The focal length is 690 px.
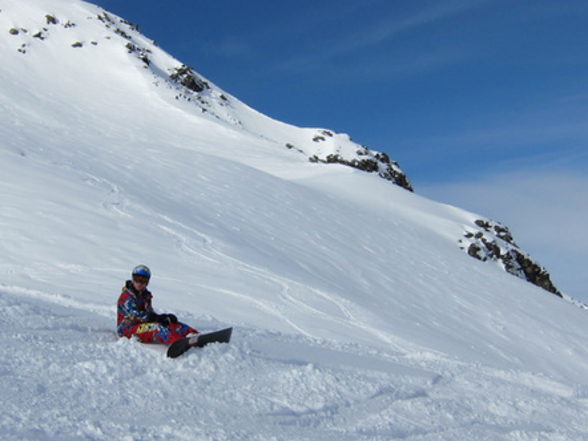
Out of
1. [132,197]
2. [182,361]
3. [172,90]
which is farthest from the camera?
[172,90]

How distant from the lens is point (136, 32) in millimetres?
65340

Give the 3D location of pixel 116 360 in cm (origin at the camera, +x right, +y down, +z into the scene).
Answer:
(-188, 148, 705)

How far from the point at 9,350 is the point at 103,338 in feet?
4.73

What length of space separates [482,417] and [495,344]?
1209 cm

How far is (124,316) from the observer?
804cm

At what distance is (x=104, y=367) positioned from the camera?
22.2 ft

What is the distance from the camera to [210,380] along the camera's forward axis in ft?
23.4

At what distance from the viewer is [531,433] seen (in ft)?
25.2

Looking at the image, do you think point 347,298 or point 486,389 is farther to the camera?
point 347,298

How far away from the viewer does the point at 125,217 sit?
681 inches

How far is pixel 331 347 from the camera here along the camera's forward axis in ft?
34.2

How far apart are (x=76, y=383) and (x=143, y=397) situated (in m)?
0.64

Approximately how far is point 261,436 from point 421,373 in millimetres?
4132

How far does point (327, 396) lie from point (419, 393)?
4.96 ft

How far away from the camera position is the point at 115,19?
2569 inches

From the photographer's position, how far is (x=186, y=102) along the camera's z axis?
1917 inches

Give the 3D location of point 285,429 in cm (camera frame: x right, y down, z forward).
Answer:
(-9, 191, 623)

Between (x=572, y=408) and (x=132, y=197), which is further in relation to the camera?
(x=132, y=197)

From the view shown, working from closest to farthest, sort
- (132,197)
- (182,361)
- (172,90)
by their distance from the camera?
(182,361)
(132,197)
(172,90)

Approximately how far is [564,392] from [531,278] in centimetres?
3228

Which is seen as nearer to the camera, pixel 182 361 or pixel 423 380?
pixel 182 361

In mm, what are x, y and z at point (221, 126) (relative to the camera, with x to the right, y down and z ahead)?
(-4767, -6032, 44326)
